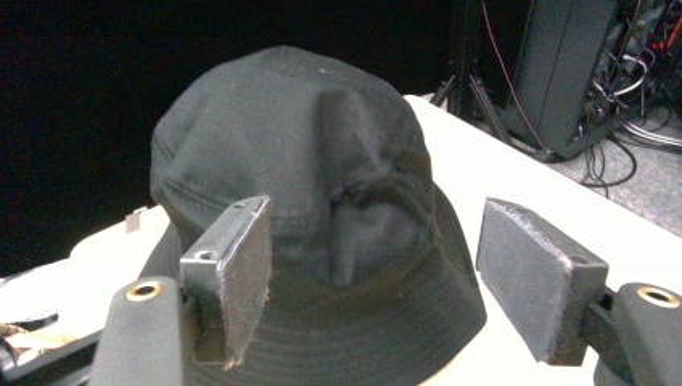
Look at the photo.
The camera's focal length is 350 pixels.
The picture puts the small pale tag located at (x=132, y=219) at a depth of 51.0 cm.
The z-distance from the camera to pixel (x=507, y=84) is 136.8 cm.
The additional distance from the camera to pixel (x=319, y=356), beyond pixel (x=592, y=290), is 15.5 cm.
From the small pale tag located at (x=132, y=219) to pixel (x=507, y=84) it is 137.0 cm.
